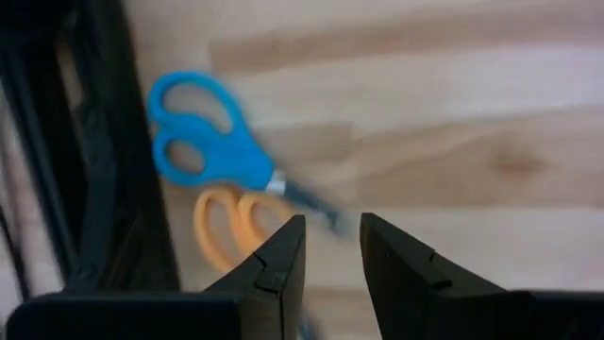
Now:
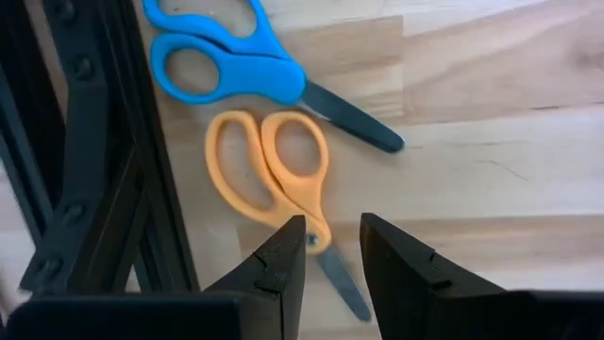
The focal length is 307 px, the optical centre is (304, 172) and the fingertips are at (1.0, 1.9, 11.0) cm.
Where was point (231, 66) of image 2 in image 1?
[215, 155]
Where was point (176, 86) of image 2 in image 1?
[172, 168]
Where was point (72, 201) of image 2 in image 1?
[85, 264]
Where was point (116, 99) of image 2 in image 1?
[123, 183]
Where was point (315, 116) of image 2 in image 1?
[281, 199]
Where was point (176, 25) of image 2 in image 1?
[174, 121]
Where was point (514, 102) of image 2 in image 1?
[447, 196]
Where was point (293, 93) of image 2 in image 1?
[263, 179]
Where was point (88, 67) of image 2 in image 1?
[104, 160]
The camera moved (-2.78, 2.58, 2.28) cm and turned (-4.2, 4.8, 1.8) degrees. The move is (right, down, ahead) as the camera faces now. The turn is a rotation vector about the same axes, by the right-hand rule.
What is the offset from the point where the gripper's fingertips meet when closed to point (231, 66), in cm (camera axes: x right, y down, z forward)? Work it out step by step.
In image 1: (215, 155)
Lens distortion: small
Corrected for the turn = (215, 155) rotated by (4.2, -4.8, -1.8) degrees = (185, 135)
Shift in y = 135 - 66 = 69 px
Pixels from centre = 135 - 172 = -37 px
Depth = (focal length * move down - pixels from centre * move ahead) / shift = (307 * 2.58 - (-37) * 2.28) / 69 = (792.06 - (-84.36)) / 69 = 876.42 / 69 = 12.7 cm
Right of the camera = (x - centre x) * depth / focal length = (231 - 304) * 12.7 / 307 = -3.0 cm
Down from the camera = (y - centre y) * depth / focal length = (66 - 172) * 12.7 / 307 = -4.4 cm
Offset = (right, down, depth) - fingertips = (-3.0, -4.4, 12.7) - (1.0, 1.9, 11.0) = (-4.0, -6.3, 1.7) cm
Between the fingers? no
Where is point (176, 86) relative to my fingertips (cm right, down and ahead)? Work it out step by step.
In image 1: (172, 168)
Lens distortion: small
Corrected for the turn = (172, 168) rotated by (4.2, -4.8, -1.8) degrees = (139, 150)
Shift in y = 150 - 86 = 64 px
Pixels from centre = 150 - 172 = -22 px
Depth = (focal length * move down - pixels from centre * move ahead) / shift = (307 * 2.58 - (-22) * 2.28) / 64 = (792.06 - (-50.16)) / 64 = 842.22 / 64 = 13.2 cm
Right of the camera = (x - centre x) * depth / focal length = (176 - 304) * 13.2 / 307 = -5.5 cm
Down from the camera = (y - centre y) * depth / focal length = (86 - 172) * 13.2 / 307 = -3.7 cm
Offset = (right, down, depth) - fingertips = (-5.5, -3.7, 13.2) - (1.0, 1.9, 11.0) = (-6.5, -5.6, 2.2) cm
Between the fingers? no
